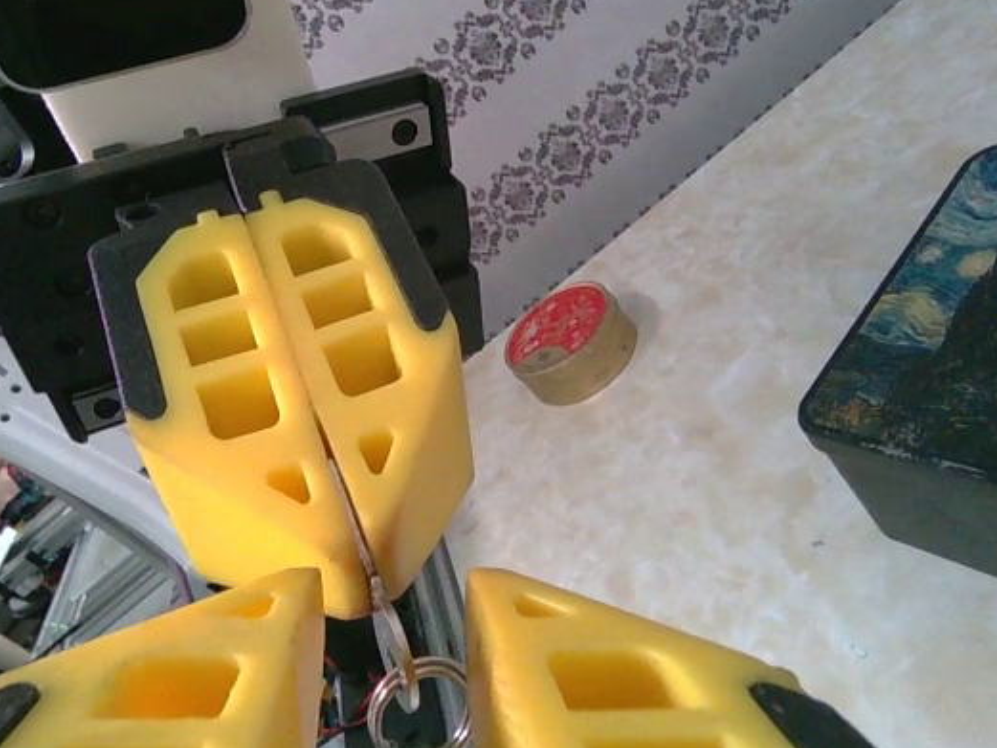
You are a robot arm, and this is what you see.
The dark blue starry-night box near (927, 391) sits 292mm from the camera.
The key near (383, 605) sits 99mm from the camera.
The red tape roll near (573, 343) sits 564mm from the camera.
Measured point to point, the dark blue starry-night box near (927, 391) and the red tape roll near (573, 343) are 282mm apart.
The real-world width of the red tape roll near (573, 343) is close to 93mm.
